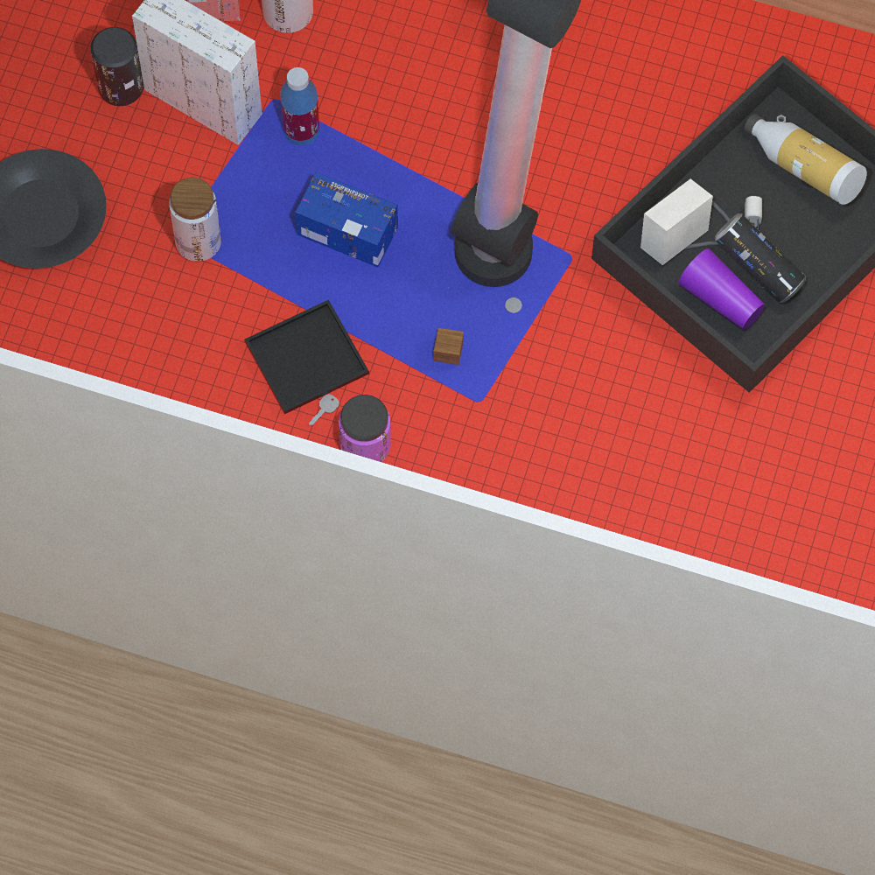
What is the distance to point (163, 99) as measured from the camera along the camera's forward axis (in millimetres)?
4536

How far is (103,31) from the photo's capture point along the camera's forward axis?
14.592 feet

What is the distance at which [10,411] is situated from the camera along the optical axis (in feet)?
13.438

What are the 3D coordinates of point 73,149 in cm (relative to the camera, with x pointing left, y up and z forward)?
(52.6, 41.6, 451.2)

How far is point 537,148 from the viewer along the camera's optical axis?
4.517 metres

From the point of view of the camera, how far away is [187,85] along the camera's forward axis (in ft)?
14.568

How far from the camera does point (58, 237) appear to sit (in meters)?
4.453

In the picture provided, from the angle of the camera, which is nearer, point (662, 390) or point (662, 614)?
point (662, 614)

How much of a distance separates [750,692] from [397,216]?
0.846 metres

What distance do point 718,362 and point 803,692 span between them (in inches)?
20.47

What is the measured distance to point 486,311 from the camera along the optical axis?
4.415 meters

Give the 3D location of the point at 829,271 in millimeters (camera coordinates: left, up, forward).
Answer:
(-557, 235, 4440)

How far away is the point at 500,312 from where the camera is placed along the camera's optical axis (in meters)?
4.414

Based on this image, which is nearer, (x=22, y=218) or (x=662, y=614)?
(x=662, y=614)

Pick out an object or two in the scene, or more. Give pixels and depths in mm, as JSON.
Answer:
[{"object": "box", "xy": [676, 221], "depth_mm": 4365}, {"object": "coin", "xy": [513, 304], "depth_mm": 4417}]

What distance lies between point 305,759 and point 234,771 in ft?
0.364

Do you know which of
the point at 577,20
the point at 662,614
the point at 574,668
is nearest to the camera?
the point at 662,614

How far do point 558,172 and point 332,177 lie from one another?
32.6cm
